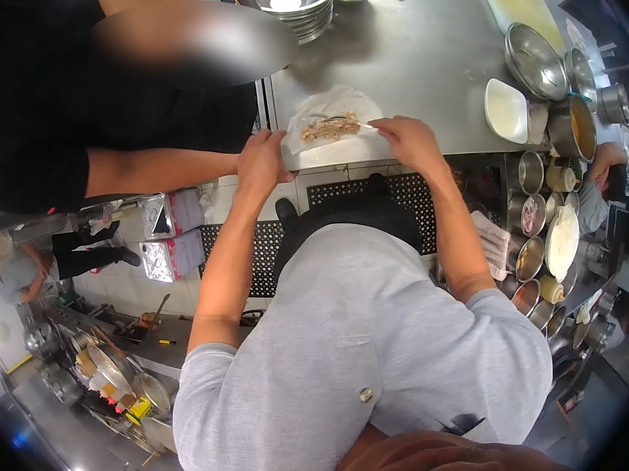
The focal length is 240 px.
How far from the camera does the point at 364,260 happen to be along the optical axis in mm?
335

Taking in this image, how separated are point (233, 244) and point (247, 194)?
0.269ft

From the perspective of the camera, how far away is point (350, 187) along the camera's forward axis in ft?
4.330

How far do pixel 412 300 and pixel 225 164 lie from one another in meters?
0.440

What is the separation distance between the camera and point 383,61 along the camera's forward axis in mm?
429

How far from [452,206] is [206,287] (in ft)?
1.340

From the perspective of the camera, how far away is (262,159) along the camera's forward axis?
1.201ft

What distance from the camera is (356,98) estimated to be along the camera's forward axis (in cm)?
45.7

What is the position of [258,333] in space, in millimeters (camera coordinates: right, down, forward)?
(-61, 111, 251)

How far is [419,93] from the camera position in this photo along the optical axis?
17.22 inches

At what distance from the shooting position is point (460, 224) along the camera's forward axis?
0.339 meters

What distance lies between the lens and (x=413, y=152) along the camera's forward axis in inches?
13.09

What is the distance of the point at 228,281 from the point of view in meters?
0.358

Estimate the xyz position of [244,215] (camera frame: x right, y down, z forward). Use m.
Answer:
(-0.112, -0.031, 0.373)

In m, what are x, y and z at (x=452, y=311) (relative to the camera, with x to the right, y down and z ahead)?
(0.141, 0.081, 0.210)
